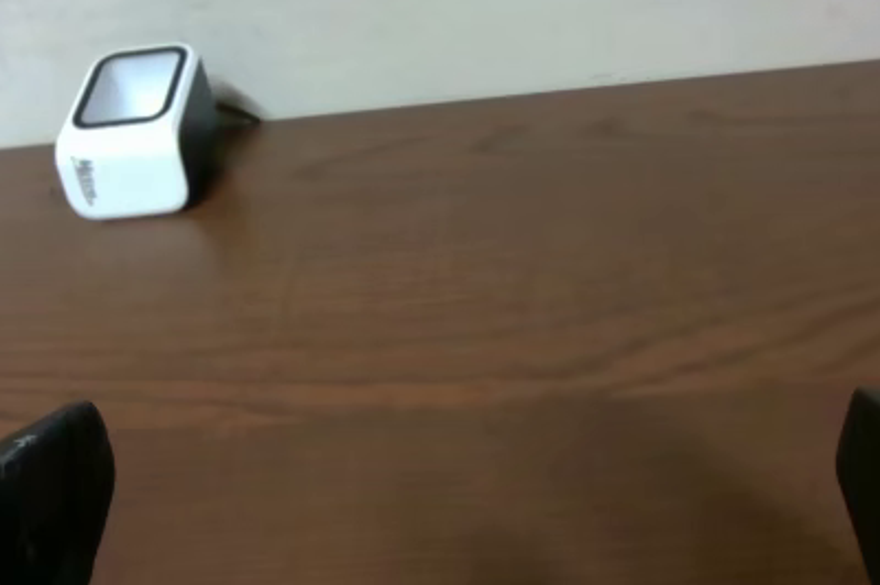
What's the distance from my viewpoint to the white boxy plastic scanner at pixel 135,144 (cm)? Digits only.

46.7

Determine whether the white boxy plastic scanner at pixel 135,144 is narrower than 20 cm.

yes

